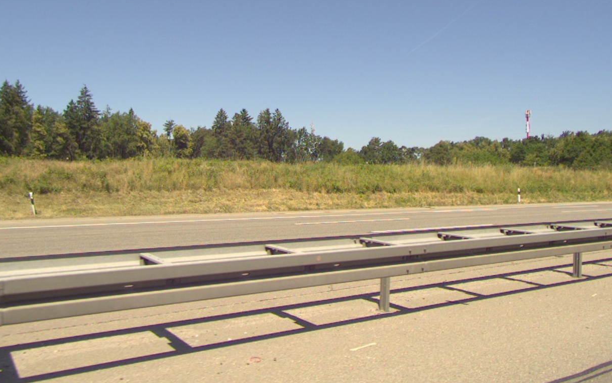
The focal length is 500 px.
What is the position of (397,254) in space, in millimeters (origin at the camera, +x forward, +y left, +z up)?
(5283, -914, -617)

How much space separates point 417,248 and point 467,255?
2.86 ft

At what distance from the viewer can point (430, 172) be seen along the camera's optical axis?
39904mm

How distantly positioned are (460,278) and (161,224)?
10719mm

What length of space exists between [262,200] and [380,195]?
380 inches

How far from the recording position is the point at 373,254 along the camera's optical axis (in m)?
5.02

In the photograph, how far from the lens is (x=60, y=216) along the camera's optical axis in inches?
292

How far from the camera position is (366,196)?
107 feet

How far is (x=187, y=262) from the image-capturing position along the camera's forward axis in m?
3.77

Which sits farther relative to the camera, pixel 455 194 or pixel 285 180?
pixel 455 194

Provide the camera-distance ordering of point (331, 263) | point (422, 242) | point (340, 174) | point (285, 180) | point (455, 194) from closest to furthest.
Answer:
point (331, 263), point (422, 242), point (285, 180), point (340, 174), point (455, 194)

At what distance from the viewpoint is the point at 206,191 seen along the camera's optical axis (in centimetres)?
2618

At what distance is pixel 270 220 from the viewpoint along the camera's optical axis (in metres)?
17.7

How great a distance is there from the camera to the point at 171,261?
3695mm

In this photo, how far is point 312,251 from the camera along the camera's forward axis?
4503mm

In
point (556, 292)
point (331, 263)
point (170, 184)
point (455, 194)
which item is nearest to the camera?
point (331, 263)

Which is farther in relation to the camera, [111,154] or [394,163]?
[394,163]

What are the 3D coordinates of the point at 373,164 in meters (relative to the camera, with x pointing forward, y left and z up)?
(37.69, -4.90, 1.94)

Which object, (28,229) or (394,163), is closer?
(28,229)

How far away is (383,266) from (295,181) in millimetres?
25757

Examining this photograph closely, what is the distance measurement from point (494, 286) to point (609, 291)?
1381 millimetres

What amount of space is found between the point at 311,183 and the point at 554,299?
25.2m

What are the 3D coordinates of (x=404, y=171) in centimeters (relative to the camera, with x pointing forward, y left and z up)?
(3832, -725, 152)
